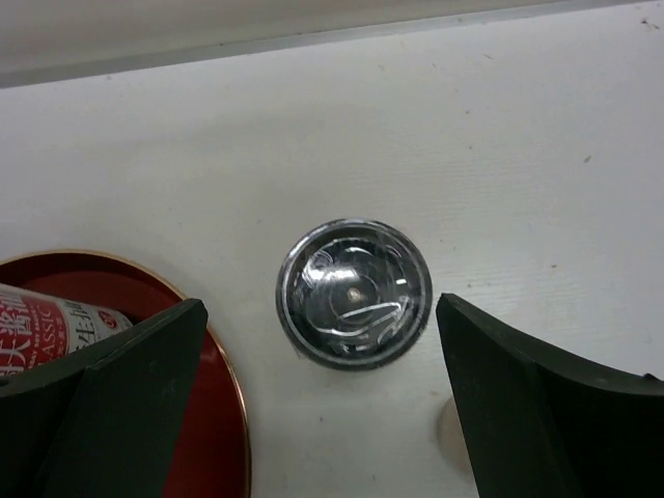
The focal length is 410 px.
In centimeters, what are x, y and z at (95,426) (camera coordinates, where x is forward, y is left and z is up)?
(8.1, 4.8, -3.5)

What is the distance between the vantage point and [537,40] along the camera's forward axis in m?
0.340

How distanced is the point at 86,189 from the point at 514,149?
349 mm

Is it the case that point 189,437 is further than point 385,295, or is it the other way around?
point 189,437

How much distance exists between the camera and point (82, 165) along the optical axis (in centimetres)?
34.7

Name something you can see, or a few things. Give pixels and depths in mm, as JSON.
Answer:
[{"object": "grey-capped shaker", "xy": [353, 294], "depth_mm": 160}]

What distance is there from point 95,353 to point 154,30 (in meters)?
0.378

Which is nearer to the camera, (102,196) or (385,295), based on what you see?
(385,295)

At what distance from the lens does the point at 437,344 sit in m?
0.279

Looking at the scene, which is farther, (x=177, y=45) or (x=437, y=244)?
(x=177, y=45)

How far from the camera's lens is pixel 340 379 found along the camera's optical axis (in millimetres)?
279

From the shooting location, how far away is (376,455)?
263mm

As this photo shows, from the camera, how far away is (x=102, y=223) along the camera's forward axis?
0.330 m

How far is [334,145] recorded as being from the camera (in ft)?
1.080

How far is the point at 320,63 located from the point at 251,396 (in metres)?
0.277

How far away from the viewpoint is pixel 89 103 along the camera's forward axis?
1.198 ft

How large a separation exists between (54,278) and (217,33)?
0.842ft

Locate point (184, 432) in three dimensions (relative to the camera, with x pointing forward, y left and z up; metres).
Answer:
(0.274, 0.101, -0.122)
